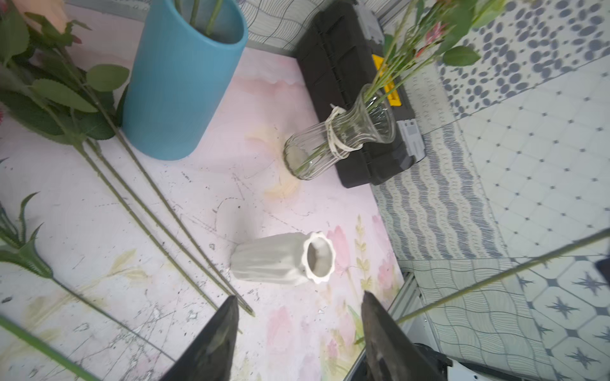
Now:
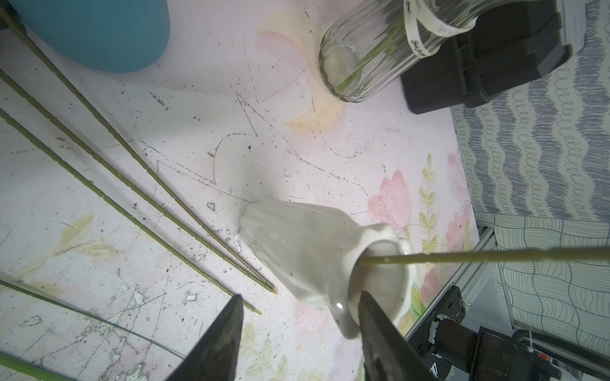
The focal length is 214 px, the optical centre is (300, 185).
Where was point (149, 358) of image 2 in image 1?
[157, 366]
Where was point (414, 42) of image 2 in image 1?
[334, 152]
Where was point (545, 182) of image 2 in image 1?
[433, 234]
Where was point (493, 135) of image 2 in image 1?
[399, 203]
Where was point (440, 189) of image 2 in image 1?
[369, 240]
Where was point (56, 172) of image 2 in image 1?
[118, 219]
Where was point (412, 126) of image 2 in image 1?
[345, 196]
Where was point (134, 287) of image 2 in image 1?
[155, 304]
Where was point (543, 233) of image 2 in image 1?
[442, 272]
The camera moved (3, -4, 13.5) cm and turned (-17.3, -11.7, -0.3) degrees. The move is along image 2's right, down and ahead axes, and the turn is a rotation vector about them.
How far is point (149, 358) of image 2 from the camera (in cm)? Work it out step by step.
Same point in image 1: (157, 366)
Lens distortion: small, but non-square pixels can throw off triangulation
Depth ~ 20.3 cm
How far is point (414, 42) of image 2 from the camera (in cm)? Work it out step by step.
Same point in image 1: (334, 152)
Lens distortion: small, but non-square pixels can throw off triangulation
Depth ~ 20.5 cm
